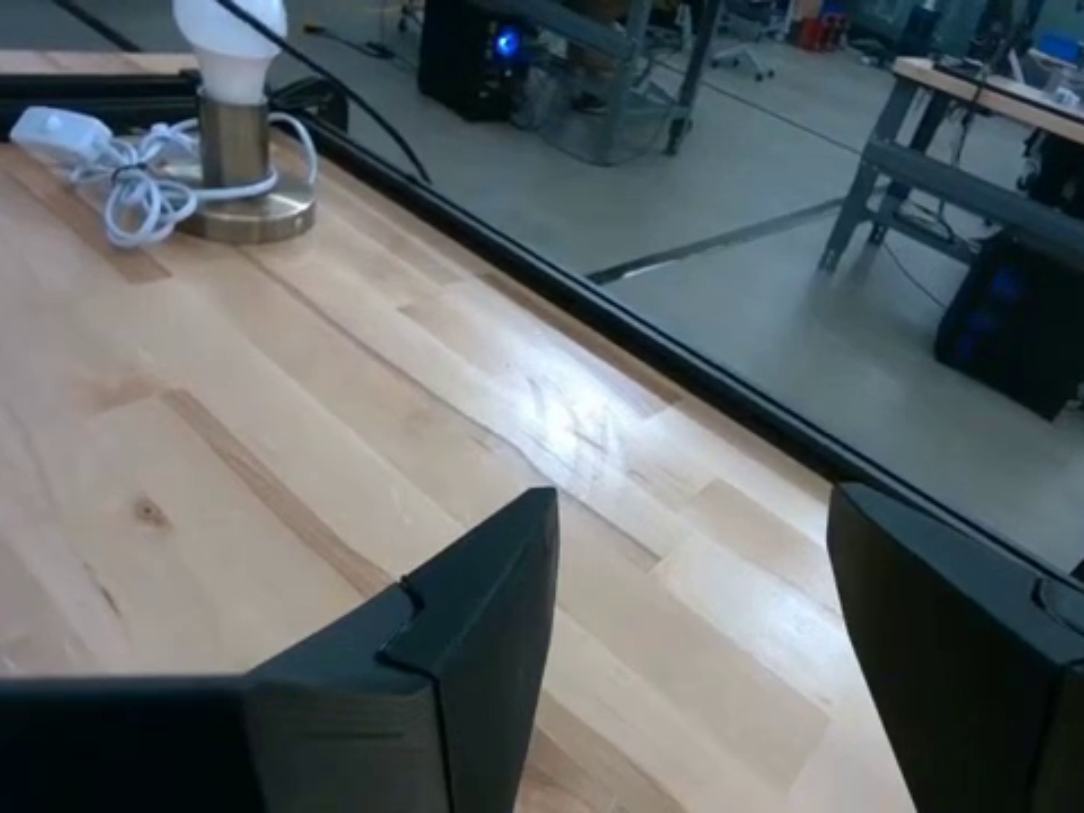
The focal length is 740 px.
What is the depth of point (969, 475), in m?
2.077
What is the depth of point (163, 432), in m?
0.323
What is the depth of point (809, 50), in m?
5.981
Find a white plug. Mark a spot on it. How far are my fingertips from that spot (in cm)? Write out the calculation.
Where the fingertips would meet: pixel (712, 528), depth ≈ 10.9 cm
White plug: pixel (64, 136), depth ≈ 44.6 cm
Forward = object depth − fingertip depth = 44.6 − 10.9 = 33.7 cm
Right of the fingertips ≈ -36.3 cm
Down from the fingertips ≈ -18.1 cm
Straight-line distance = √(forward² + right² + down²) = √(33.7² + (-36.3)² + (-18.1)²) = 52.7 cm
